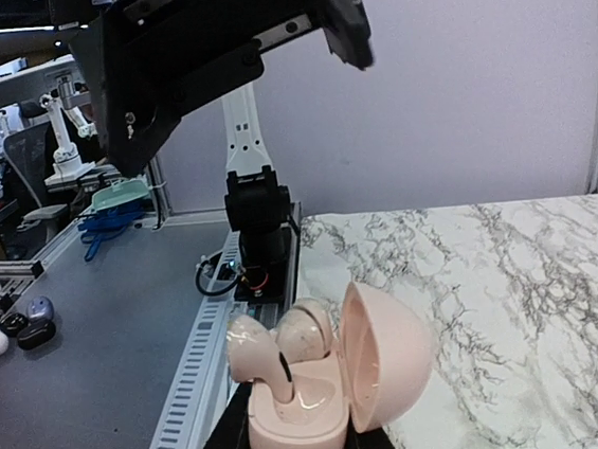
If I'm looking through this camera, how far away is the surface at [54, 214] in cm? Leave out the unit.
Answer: 121.7
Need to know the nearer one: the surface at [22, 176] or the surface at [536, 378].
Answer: surface at [536, 378]
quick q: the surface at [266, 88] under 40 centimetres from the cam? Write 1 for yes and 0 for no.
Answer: 0
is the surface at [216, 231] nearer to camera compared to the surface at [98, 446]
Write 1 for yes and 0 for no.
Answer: 0
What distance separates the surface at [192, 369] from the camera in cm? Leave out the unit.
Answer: 38.3
